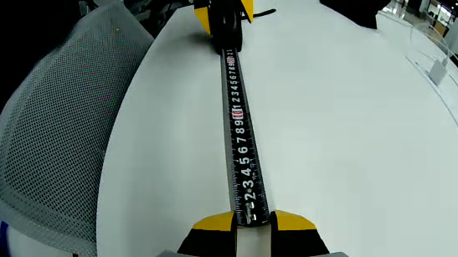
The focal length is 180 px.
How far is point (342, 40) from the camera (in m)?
0.282
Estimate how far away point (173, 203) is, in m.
0.132
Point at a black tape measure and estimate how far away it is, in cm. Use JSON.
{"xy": [251, 209], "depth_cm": 11.6}
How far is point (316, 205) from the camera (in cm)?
13.0
